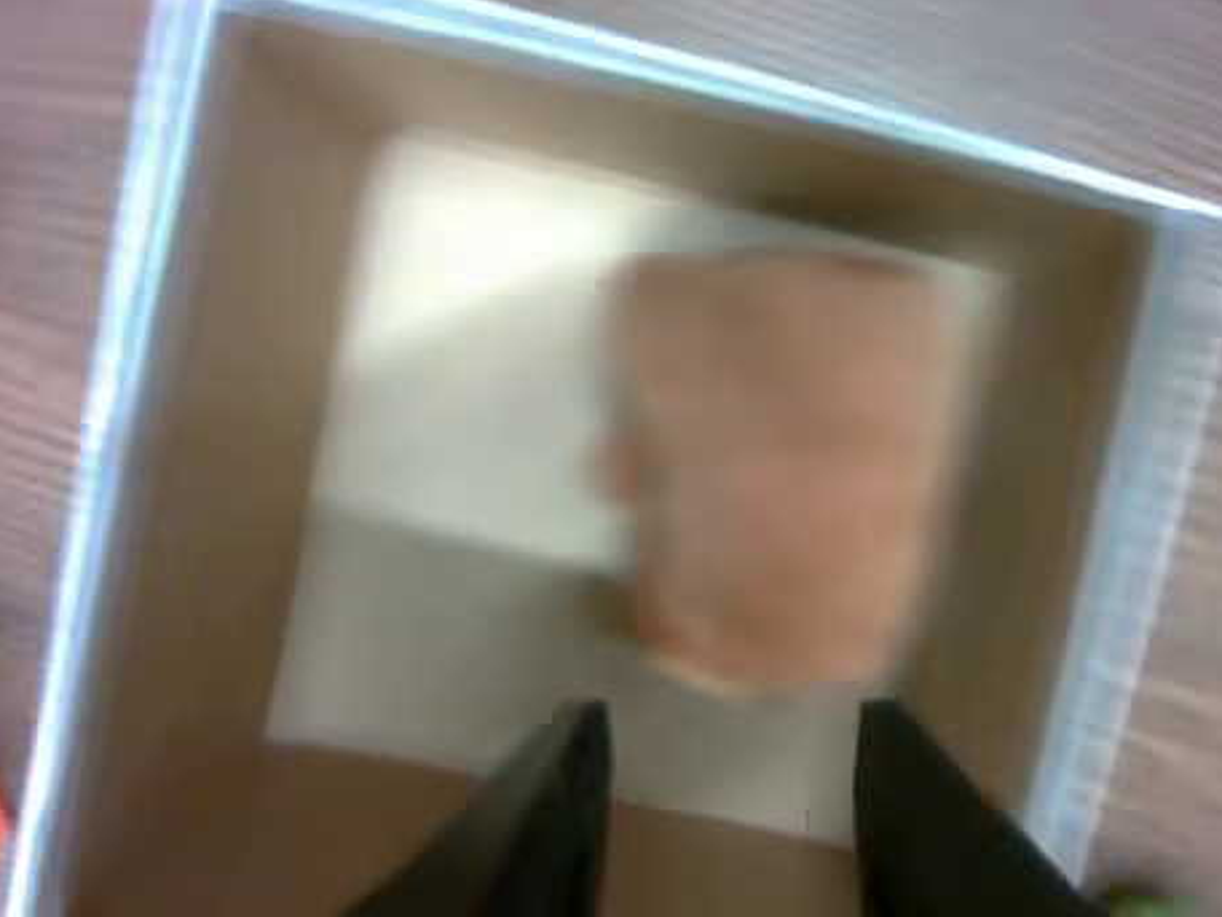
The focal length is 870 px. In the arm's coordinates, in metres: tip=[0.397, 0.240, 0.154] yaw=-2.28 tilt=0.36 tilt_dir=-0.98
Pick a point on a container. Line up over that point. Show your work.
Container: at (416, 151)
Going straight down, the gripper lands at: (663, 506)
Gap right in the picture ≈ -0.068 m
Gap up in the picture ≈ 0.101 m
Picture right, in the arm's axes = (cos(yaw), sin(yaw)) = (cos(-2.28), sin(-2.28)) = (-0.651, -0.759)
Picture up, in the arm's axes = (-sin(yaw), cos(yaw)) = (0.759, -0.651)
Move = gap right · picture right + gap up · picture up = -0.068 · (-0.651, -0.759) + 0.101 · (0.759, -0.651) = (0.121, -0.014) m
New position = tip + move = (0.397, 0.240) + (0.121, -0.014) = (0.518, 0.226) m
Distance to move = √(0.121² + (-0.014)²) = 0.122 m
Lined up already (within 0.02 m)? 0.122 ≥ 0.02, so no
